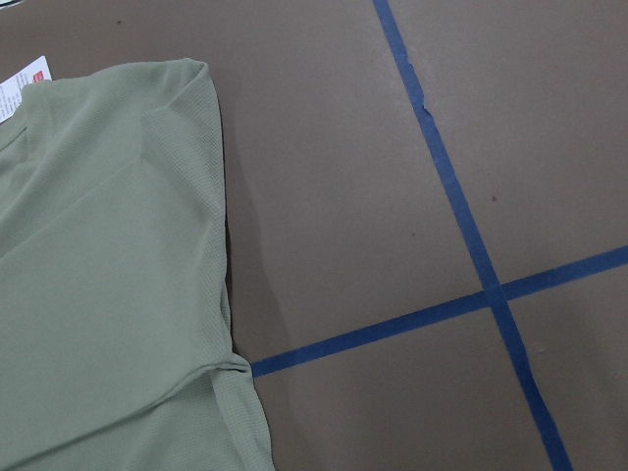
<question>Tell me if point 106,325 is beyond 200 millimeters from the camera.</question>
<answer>yes</answer>
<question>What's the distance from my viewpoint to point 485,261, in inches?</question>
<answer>11 inches</answer>
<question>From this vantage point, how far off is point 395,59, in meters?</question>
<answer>0.33 meters</answer>
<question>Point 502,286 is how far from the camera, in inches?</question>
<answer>11 inches</answer>
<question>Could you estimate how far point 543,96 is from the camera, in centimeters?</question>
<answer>29 centimeters</answer>
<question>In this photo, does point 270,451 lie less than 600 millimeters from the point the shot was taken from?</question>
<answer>yes</answer>
